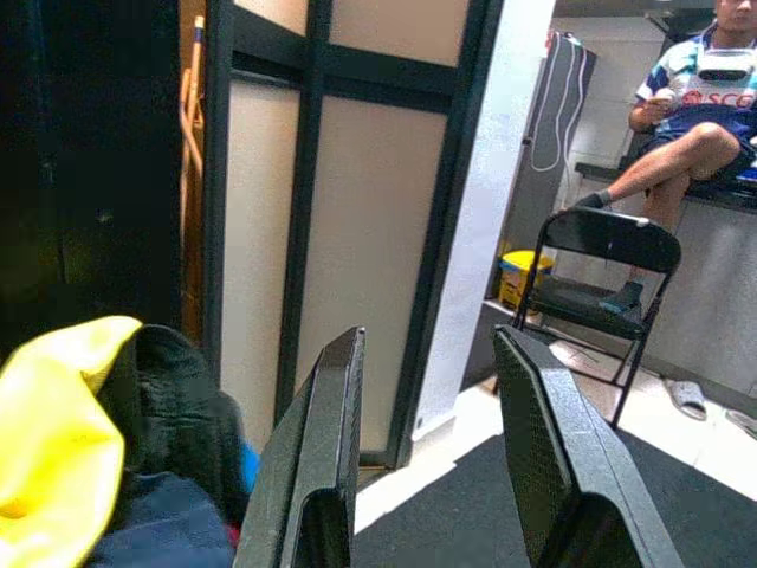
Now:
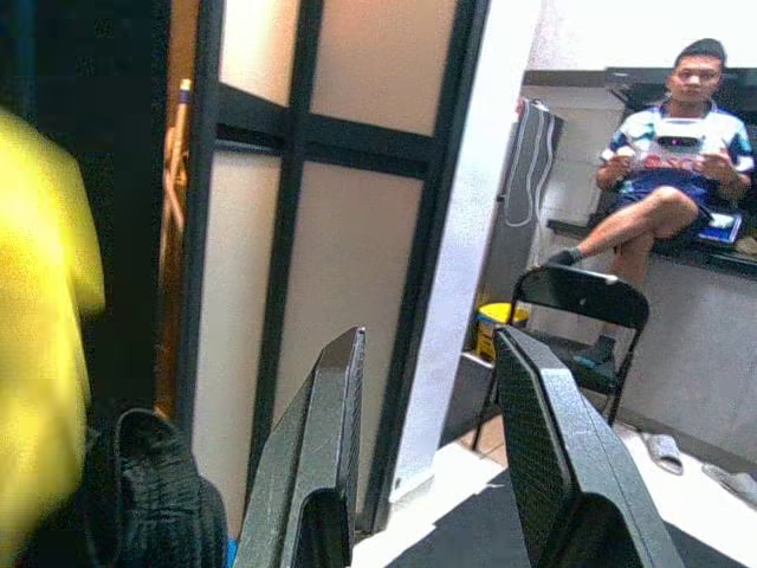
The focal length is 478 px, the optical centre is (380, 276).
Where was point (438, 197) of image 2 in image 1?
[462, 133]
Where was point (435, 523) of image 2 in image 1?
[456, 461]
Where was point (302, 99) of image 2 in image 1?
[320, 29]
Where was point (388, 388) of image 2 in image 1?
[410, 331]
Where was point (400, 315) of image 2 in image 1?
[422, 257]
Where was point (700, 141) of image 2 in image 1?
[748, 73]
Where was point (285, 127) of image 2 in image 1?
[303, 59]
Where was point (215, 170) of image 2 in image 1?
[233, 101]
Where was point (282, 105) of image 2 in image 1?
[299, 35]
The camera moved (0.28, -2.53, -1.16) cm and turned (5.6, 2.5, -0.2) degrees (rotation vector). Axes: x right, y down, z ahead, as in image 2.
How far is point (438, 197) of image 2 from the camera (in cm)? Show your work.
Match in image 1: (462, 133)
Lens distortion: small
Corrected for the turn = (462, 133) rotated by (-5.6, -2.5, 0.2) degrees = (439, 184)
Parallax in y = 184 - 197 = -13 px
Pixels from centre = 184 - 276 = -92 px
Depth = (focal length * move down - pixels from centre * move ahead) / parallax = (478 * (-2.53) - (-92) * (-1.16)) / (-13) = (-1209.34 - 106.72) / (-13) = -1316.06 / (-13) = 101.2 cm
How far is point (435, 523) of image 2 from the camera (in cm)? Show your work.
Match in image 1: (456, 461)
Lens distortion: small
Corrected for the turn = (456, 461) rotated by (-5.6, -2.5, 0.2) degrees = (437, 516)
Parallax in y = 516 - 523 = -7 px, too small to triangulate
Estimated depth ~ 123.7 cm
